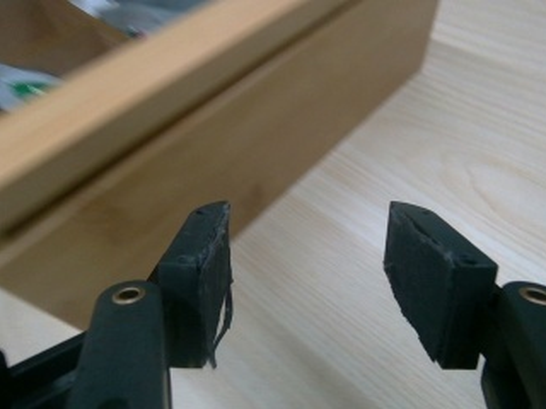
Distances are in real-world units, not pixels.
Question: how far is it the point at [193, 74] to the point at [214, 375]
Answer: 109mm.

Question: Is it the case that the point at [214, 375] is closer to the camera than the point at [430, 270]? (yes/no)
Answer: No.

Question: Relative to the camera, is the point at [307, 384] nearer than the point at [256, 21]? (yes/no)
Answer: No.

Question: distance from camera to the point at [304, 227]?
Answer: 175mm.

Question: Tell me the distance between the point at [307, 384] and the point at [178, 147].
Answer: 97mm.

